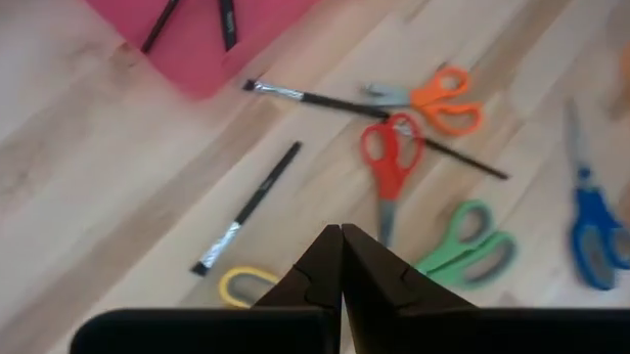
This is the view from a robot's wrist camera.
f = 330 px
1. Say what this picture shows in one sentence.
It shows a dark gripper over a wooden surface with scattered scissors and paintbrushes, plus a pink item in the corner.
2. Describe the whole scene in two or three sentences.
Several pairs of scissors with colorful handles and a few dark paintbrushes are spread out on a light wooden surface. A pink item at the top left has dark sticks on it, and a dark gripper reaches in from the bottom edge.
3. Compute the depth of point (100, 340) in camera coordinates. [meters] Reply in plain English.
From the look of it, point (100, 340) is 0.035 metres from the camera.
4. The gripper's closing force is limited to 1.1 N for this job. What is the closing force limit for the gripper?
1.1 N
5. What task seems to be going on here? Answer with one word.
Sorting
